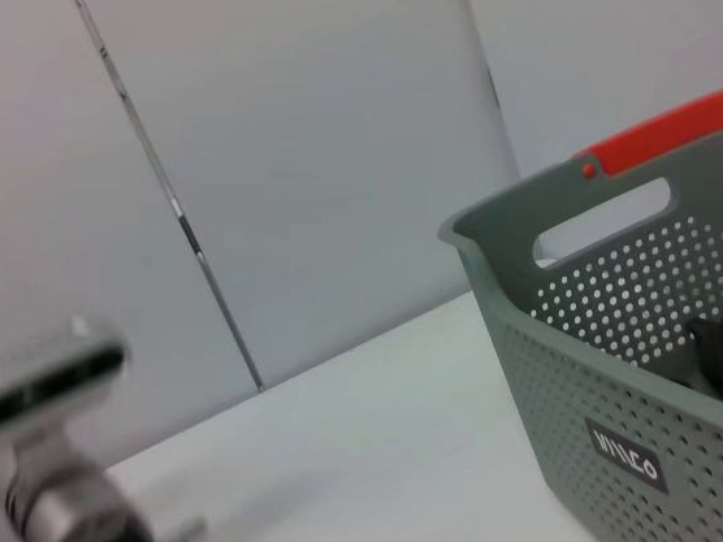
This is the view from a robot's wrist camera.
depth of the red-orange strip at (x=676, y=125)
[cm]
54.4 centimetres
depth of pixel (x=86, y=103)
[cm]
75.6 centimetres
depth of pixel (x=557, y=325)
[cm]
54.9 centimetres
